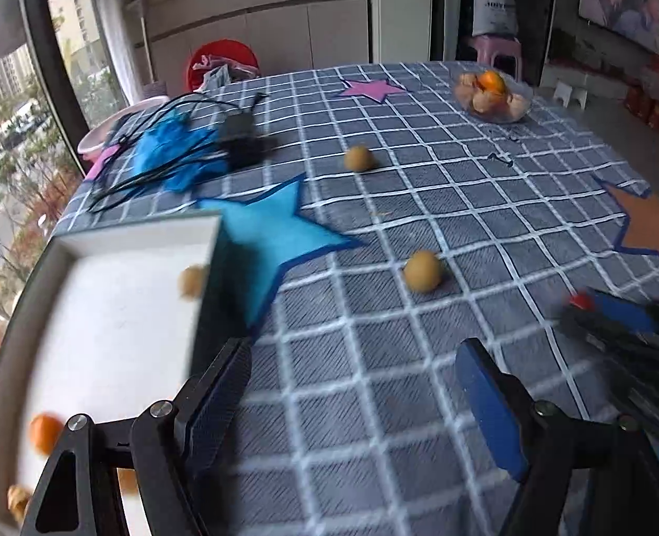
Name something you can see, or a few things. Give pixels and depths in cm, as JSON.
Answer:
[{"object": "white tray", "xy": [115, 321], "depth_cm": 20.9}]

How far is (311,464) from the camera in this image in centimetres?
14.8

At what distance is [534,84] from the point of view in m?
1.697

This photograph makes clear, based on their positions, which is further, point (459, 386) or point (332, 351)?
point (332, 351)

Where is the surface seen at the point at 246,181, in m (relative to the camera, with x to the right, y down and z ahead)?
(-0.084, -0.086, 0.307)

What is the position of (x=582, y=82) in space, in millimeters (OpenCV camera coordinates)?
(1996, -1484, 1644)

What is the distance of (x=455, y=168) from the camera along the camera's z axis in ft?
0.963

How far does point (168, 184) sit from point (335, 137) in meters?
0.192

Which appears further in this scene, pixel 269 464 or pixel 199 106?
pixel 199 106

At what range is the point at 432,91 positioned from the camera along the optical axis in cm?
42.7

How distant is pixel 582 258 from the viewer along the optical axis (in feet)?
0.686

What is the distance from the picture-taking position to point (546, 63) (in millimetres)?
1553

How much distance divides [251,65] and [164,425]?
1369 mm

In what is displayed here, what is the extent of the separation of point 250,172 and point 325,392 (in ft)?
0.769

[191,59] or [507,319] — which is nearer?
[507,319]

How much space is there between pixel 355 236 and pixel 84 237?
0.255 metres

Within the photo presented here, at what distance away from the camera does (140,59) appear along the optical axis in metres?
1.077

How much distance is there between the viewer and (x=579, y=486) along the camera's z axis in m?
0.109
